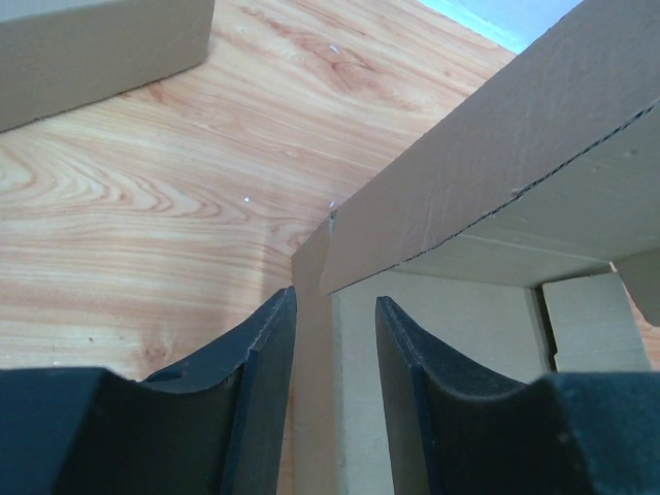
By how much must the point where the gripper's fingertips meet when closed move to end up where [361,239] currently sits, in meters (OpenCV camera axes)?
(0.012, -0.024, 0.036)

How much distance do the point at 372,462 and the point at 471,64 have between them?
1.401ft

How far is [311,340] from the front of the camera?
0.721 feet

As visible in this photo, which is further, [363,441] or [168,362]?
[363,441]

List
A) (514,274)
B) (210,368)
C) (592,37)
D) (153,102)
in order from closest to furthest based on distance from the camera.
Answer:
(210,368) → (592,37) → (153,102) → (514,274)

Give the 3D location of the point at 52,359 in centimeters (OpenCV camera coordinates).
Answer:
(-13.8, 5.2, 19.3)

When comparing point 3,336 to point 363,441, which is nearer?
point 3,336

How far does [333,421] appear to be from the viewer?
0.641 feet

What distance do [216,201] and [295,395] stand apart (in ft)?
0.428

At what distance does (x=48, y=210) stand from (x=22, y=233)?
0.017 meters

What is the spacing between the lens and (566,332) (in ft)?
1.085

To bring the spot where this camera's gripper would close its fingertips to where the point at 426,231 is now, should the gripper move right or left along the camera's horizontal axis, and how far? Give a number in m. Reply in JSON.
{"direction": "right", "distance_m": 0.033}

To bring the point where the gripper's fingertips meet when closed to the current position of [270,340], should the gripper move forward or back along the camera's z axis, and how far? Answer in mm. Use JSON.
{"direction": "back", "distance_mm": 50}

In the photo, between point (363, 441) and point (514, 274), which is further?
point (514, 274)

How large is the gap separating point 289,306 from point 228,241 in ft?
0.444

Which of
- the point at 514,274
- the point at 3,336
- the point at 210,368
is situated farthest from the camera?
the point at 514,274

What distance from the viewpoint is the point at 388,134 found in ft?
1.165

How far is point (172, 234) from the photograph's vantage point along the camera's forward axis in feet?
0.788

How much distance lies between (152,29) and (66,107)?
0.068m

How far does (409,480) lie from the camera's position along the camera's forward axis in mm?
78

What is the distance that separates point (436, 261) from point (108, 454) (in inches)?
10.87

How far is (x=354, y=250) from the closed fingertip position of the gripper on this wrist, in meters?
0.044

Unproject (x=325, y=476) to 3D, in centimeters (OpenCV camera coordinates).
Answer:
(-0.5, 11.1, 19.6)

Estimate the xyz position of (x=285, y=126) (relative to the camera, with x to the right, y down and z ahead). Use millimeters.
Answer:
(-39, -95, 307)

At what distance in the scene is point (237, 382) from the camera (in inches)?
2.81

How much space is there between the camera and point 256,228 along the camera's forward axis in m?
0.266

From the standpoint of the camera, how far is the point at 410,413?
0.250 ft
